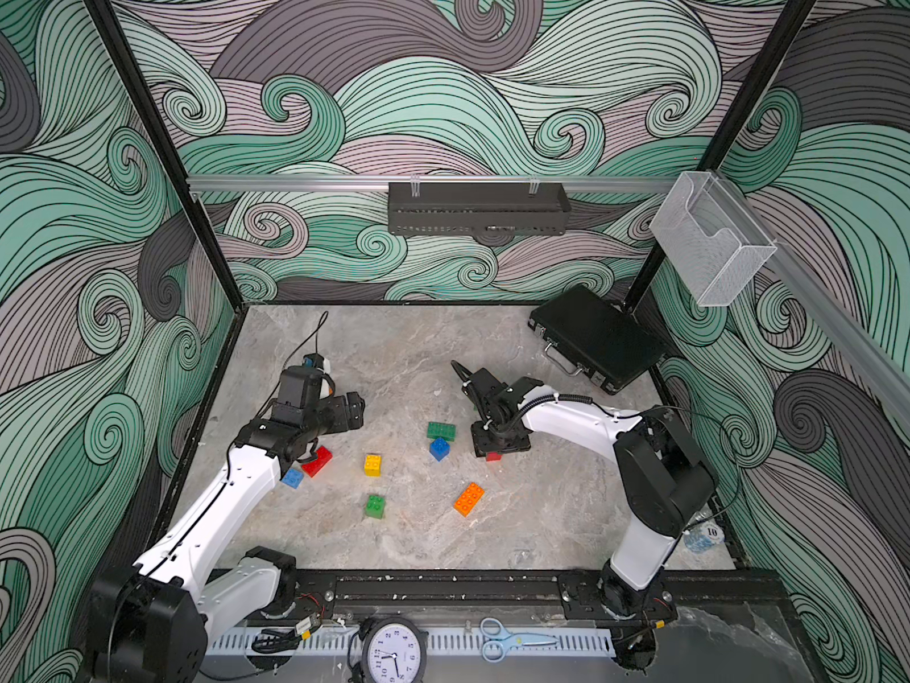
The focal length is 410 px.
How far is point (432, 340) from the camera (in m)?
1.152
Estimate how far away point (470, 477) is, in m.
0.901
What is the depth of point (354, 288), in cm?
124.0
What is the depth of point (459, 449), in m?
0.934
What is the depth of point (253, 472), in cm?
52.0
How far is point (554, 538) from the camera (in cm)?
82.1
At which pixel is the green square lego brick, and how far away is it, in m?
(374, 506), 0.821 m
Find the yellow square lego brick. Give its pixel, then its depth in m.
(373, 464), 0.880 m
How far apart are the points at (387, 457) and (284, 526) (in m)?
0.248
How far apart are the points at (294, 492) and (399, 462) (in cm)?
23.2
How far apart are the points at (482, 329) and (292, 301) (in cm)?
58.4
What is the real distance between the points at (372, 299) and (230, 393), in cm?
48.2
